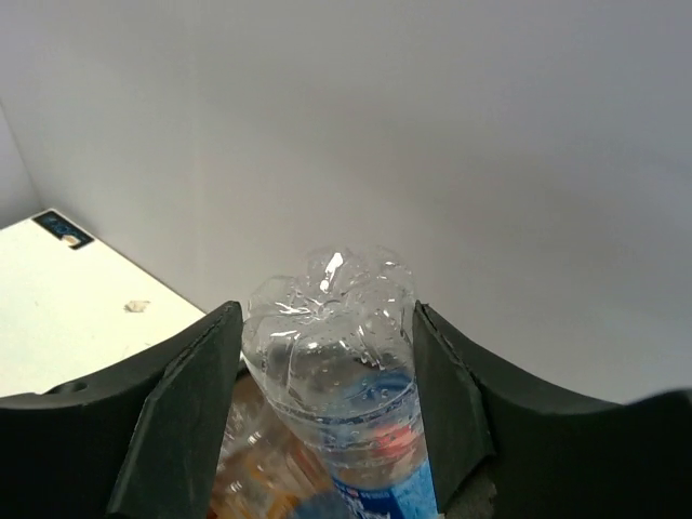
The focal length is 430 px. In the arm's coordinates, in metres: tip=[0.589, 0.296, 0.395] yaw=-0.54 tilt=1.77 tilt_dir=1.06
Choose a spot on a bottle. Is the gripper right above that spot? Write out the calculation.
Bottle: pixel (328, 348)
Going straight down, the gripper lands at: (324, 333)
Offset right in the picture ≈ 0.003 m
Offset up in the picture ≈ -0.004 m
Picture right, in the arm's axes = (cos(yaw), sin(yaw)) = (cos(-0.54), sin(-0.54)) = (0.858, -0.514)
Picture up, in the arm's axes = (-sin(yaw), cos(yaw)) = (0.514, 0.858)
Move = offset right × picture right + offset up × picture up = 0.003 × (0.858, -0.514) + (-0.004) × (0.514, 0.858) = (0.001, -0.005) m
Target = tip + move = (0.589, 0.296) + (0.001, -0.005) = (0.590, 0.291) m
Distance to move = √(0.001² + (-0.005)²) = 0.005 m
Lined up (within 0.02 m)? 0.005 < 0.02, so yes
